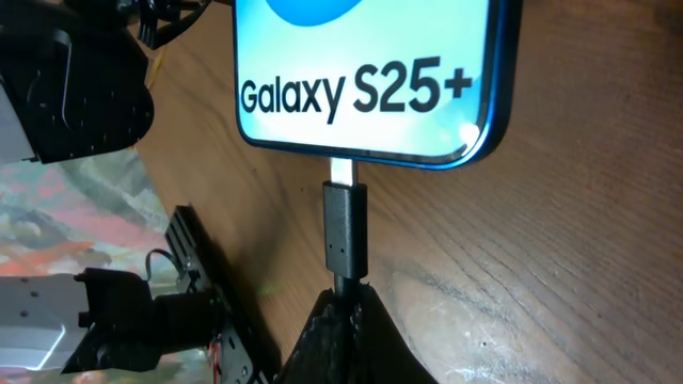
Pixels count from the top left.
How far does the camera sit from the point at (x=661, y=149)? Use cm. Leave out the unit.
18.0

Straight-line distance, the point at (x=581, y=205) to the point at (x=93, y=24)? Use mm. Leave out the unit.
284

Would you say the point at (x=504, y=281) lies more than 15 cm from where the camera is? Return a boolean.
true

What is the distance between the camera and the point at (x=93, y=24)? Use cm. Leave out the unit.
17.5

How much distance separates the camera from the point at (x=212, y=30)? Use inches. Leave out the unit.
22.4

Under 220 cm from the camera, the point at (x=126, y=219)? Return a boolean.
true

